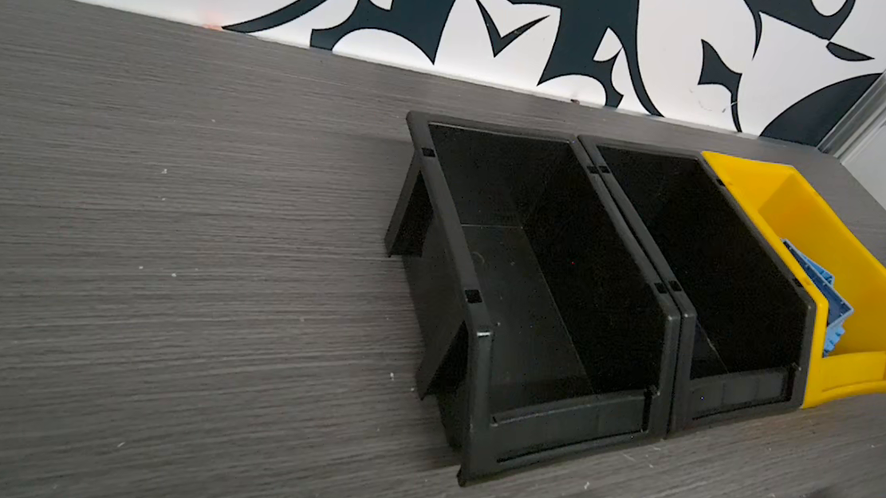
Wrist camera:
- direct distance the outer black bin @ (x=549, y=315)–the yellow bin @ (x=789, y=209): 252 millimeters
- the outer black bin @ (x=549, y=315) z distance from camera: 355 millimeters
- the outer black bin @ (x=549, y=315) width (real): 131 millimeters
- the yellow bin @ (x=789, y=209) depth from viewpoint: 462 millimeters
